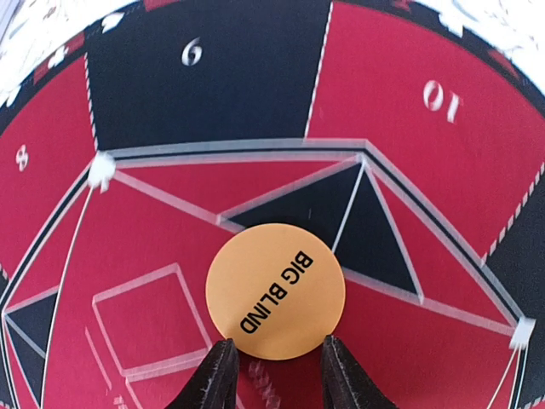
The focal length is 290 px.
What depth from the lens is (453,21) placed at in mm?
115

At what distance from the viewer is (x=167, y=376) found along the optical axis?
0.097 meters

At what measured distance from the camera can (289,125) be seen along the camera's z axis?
0.358 ft

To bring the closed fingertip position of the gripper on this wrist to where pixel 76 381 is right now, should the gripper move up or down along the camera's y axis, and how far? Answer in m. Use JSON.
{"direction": "down", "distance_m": 0.032}

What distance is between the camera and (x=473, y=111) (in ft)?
0.347

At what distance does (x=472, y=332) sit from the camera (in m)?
0.092

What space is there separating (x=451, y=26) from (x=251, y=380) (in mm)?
190

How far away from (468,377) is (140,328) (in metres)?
0.138

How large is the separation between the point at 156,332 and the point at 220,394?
0.040 meters

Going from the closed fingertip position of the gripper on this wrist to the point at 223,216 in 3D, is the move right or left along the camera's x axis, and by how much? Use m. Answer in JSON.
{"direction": "left", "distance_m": 0.020}

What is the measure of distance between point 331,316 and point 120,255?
0.085 m

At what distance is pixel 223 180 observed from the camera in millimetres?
108

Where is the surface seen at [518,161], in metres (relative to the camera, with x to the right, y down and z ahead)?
(0.113, -0.019, 0.101)

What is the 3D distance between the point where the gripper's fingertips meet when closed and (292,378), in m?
0.014

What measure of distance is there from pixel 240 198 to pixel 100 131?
0.075 metres

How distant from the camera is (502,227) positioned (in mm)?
97

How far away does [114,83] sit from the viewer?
119 mm

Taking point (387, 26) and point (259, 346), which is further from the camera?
point (387, 26)

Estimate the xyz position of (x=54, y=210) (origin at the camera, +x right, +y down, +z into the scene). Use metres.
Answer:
(-0.104, 0.004, 0.111)

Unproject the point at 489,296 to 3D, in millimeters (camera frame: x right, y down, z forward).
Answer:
(89, 39, 93)

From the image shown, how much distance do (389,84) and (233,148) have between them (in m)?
0.071

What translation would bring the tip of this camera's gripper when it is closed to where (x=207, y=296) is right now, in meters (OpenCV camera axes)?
(-0.024, -0.020, 0.002)

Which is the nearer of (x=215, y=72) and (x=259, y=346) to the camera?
(x=259, y=346)

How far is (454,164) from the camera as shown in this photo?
10.3 cm
